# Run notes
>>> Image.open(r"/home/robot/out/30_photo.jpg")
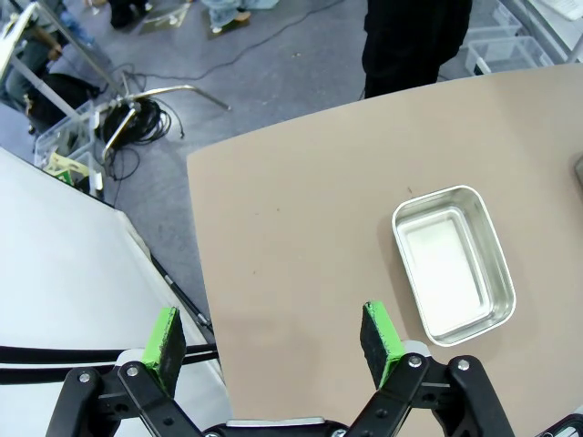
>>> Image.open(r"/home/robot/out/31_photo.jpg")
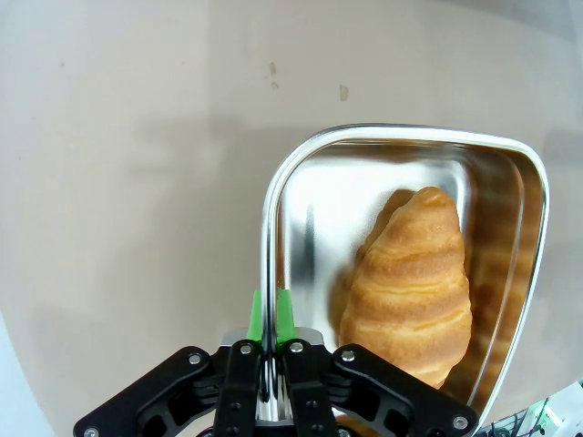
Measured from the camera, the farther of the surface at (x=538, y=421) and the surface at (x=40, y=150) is the surface at (x=538, y=421).
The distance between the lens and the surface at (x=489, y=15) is 23.7 cm.
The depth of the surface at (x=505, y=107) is 25.6 cm.
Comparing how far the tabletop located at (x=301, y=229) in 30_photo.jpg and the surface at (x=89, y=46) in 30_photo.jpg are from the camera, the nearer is the tabletop located at (x=301, y=229) in 30_photo.jpg.
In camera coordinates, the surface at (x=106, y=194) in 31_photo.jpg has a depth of 24.7 cm.
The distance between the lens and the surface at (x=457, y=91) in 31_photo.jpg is 25.1 cm.
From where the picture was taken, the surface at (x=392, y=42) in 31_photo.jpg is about 24.0 cm away.
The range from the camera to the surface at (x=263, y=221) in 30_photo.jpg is 47.4 cm.
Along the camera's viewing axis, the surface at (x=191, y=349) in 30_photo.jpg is 87.1 cm out.
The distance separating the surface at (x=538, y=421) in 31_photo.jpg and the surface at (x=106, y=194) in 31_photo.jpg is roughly 92.4 cm.
